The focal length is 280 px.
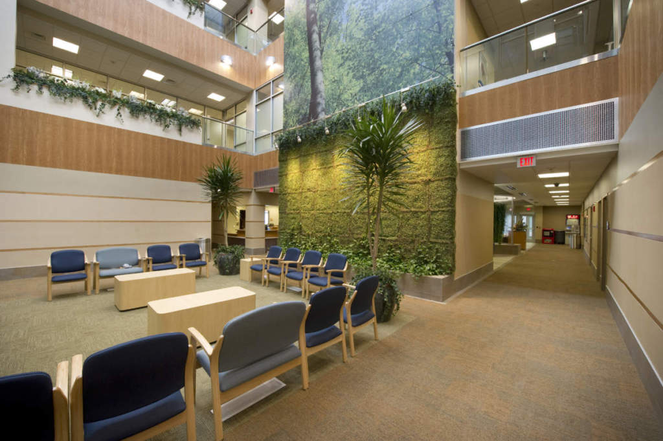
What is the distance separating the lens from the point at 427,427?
1935mm

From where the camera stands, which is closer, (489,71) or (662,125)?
(662,125)

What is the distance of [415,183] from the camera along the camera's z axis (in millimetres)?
5559

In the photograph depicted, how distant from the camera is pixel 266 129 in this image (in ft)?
34.2

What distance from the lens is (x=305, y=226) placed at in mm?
7641

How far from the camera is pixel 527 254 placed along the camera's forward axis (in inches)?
463

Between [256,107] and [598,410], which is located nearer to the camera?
[598,410]

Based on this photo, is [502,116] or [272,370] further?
[502,116]

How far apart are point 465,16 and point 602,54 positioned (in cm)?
276

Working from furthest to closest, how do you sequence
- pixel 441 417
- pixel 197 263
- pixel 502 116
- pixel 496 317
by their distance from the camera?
1. pixel 197 263
2. pixel 502 116
3. pixel 496 317
4. pixel 441 417

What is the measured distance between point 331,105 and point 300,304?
20.6 feet

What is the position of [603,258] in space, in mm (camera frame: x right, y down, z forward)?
(5548, 778, 5777)

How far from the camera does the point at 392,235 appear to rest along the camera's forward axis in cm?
586

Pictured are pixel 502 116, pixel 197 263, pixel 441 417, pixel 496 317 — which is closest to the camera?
pixel 441 417

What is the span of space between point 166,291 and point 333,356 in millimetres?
3274

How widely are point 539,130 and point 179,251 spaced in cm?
765

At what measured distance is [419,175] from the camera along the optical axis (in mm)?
5500

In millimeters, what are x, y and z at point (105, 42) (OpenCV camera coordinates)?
(-6522, -5132, 8172)

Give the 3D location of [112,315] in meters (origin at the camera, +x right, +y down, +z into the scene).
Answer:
(-3.15, 1.37, 4.07)

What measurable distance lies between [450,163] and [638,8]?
8.79ft

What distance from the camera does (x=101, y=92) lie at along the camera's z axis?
7.24m

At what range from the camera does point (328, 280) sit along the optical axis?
4.79 metres

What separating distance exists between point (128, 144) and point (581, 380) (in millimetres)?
9920
